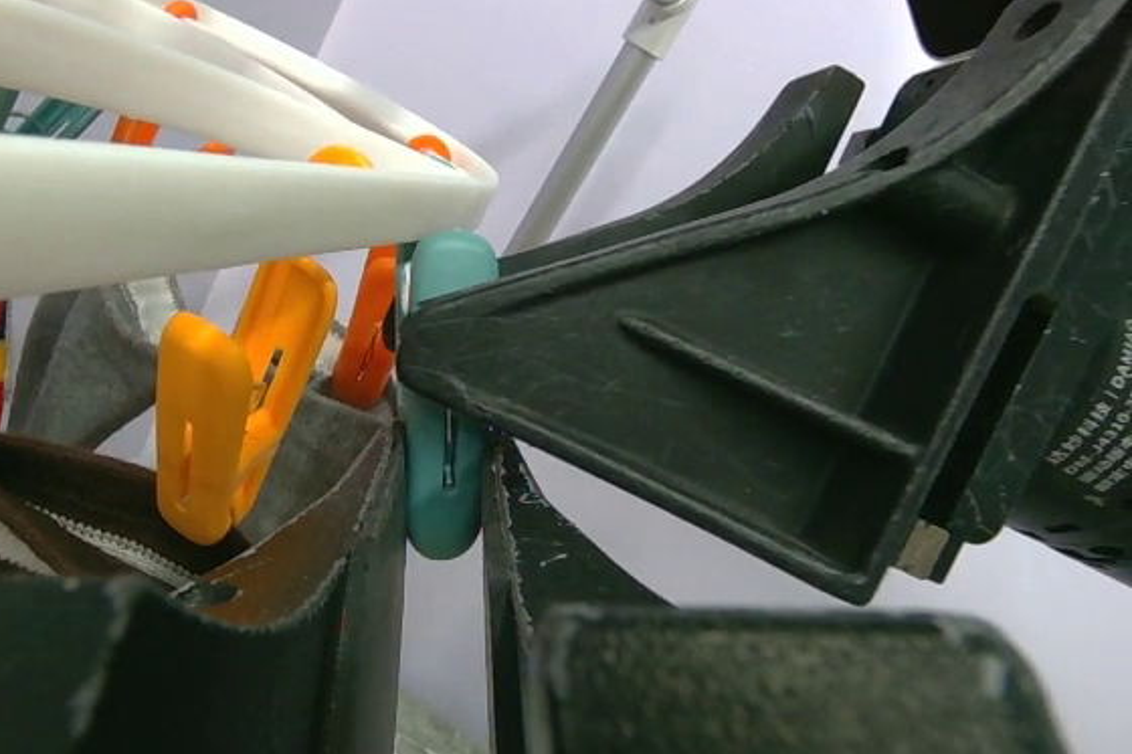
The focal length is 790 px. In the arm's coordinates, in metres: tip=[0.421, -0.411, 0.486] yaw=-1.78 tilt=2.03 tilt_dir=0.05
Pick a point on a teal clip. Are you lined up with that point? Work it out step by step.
Teal clip: at (445, 496)
Going straight down, the gripper lands at: (450, 448)
Offset right in the image ≈ -0.001 m
Offset up in the image ≈ -0.020 m
Image right, in the arm's axes = (cos(yaw), sin(yaw)) = (cos(-1.78), sin(-1.78)) = (-0.208, -0.978)
Image up, in the arm's axes = (-sin(yaw), cos(yaw)) = (0.978, -0.208)
Move = offset right * image right + offset up * image up = -0.001 * (-0.208, -0.978) + (-0.020) * (0.978, -0.208) = (-0.019, 0.005) m
New position = tip + move = (0.421, -0.411) + (-0.019, 0.005) = (0.402, -0.406) m
Length of the move = sqrt((-0.019)^2 + 0.005^2) = 0.01965 m
Lined up (within 0.02 m)? 0.01965 < 0.02, so yes
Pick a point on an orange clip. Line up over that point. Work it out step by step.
Orange clip: at (233, 401)
Going straight down, the gripper lands at: (450, 448)
Offset right in the image ≈ -0.038 m
Offset up in the image ≈ -0.019 m, after correcting for the viewing angle (in raw pixels, the point is above the landing spot)
Image right, in the arm's axes = (cos(yaw), sin(yaw)) = (cos(-1.78), sin(-1.78)) = (-0.208, -0.978)
Image up, in the arm's axes = (-sin(yaw), cos(yaw)) = (0.978, -0.208)
Move = offset right * image right + offset up * image up = -0.038 * (-0.208, -0.978) + (-0.019) * (0.978, -0.208) = (-0.011, 0.041) m
New position = tip + move = (0.421, -0.411) + (-0.011, 0.041) = (0.410, -0.370) m
Length of the move = sqrt((-0.011)^2 + 0.041^2) = 0.042 m
Lined up to begin with (within 0.02 m)? 0.042 >= 0.02, so no
